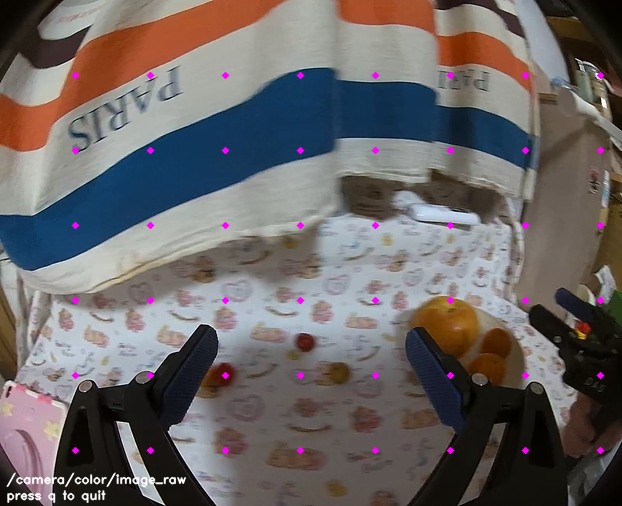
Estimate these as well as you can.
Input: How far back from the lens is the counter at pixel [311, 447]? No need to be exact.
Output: 7 inches from the camera.
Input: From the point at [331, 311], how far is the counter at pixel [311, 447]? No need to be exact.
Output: Close to 8 inches.
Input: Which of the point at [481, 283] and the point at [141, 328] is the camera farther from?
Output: The point at [481, 283] is further.
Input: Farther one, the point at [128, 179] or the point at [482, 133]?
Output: The point at [482, 133] is more distant.
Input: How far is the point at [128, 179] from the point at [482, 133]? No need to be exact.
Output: It comes to 17 inches.
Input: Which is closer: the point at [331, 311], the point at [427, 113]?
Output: The point at [427, 113] is closest.
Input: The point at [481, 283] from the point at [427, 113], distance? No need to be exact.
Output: 15 inches
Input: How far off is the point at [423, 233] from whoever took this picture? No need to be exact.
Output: That's 13 inches.
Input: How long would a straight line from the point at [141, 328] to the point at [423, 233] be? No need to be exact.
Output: 17 inches or so.
